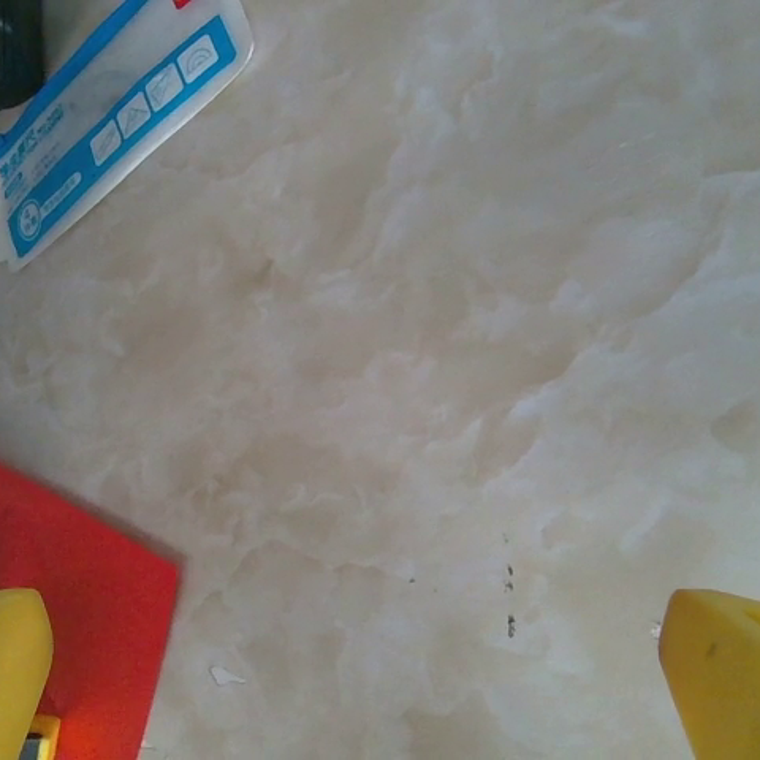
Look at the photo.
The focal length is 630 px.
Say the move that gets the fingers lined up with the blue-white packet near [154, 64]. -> That's 9.1 centimetres left and 8.3 centimetres up.
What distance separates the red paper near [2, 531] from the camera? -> Roughly 30.6 centimetres.
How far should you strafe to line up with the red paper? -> Looks like 17.3 centimetres left.
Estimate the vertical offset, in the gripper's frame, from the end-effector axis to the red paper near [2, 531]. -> It's 12.5 centimetres down in the gripper's frame.
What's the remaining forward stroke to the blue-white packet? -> The blue-white packet: 25.3 centimetres.
